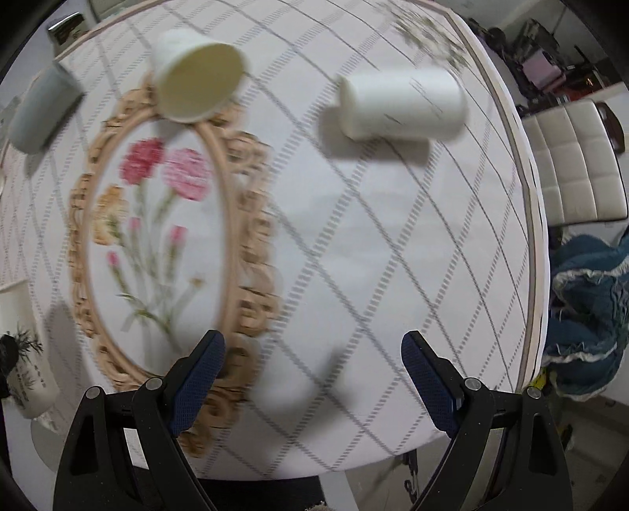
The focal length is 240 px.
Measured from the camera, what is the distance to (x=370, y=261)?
182mm

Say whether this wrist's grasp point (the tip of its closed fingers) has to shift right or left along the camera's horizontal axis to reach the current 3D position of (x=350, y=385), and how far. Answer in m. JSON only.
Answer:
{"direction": "right", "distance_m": 0.030}

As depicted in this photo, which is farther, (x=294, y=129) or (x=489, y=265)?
(x=489, y=265)

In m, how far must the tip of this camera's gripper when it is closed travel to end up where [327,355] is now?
0.061

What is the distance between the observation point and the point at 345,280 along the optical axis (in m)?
0.180

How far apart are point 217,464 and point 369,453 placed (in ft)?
0.509

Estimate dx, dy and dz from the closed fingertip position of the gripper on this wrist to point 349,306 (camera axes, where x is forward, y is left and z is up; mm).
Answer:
(52, -27, 7)

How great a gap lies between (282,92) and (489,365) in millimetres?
353

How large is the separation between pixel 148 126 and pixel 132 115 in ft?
0.105

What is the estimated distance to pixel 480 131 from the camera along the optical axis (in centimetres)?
19.9

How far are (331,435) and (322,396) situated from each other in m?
0.049

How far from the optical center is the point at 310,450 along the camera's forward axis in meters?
0.181

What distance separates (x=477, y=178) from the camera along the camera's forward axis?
19.7 cm

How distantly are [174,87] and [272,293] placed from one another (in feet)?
0.551

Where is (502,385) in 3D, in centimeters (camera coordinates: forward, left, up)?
(21.5, -24.9, -15.5)

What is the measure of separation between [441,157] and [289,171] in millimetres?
145

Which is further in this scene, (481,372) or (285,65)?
(481,372)

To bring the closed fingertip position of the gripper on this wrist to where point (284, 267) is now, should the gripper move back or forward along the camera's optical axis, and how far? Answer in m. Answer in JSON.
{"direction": "forward", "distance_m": 0.044}

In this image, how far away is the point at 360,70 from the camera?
177mm

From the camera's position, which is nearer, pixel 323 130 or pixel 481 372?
pixel 323 130

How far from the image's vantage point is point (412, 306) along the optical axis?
0.189 m

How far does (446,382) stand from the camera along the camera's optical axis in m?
0.069

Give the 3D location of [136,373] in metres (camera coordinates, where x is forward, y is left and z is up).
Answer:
(0.158, 0.156, -0.095)

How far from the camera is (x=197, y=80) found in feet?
0.387

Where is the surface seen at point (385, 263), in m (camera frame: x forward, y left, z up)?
(0.184, -0.057, 0.003)
